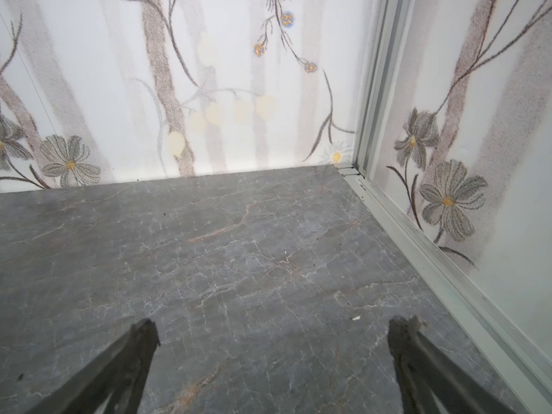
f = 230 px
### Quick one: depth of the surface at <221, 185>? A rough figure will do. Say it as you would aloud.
Four hundred twenty-six millimetres.

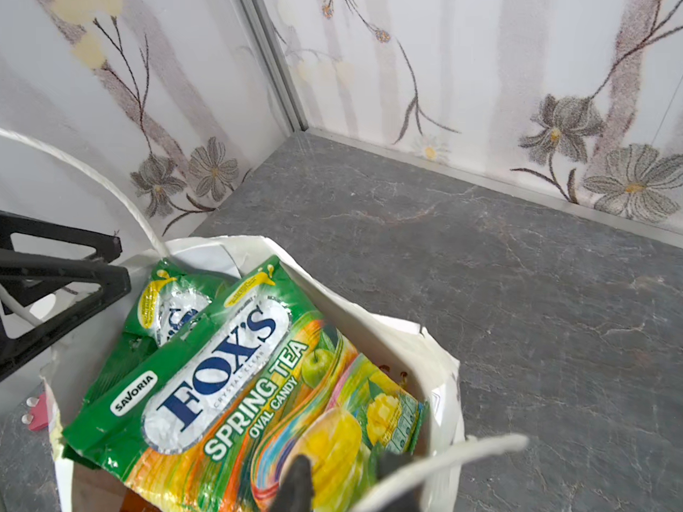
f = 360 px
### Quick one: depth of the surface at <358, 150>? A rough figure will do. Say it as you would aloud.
Six hundred seventy-four millimetres.

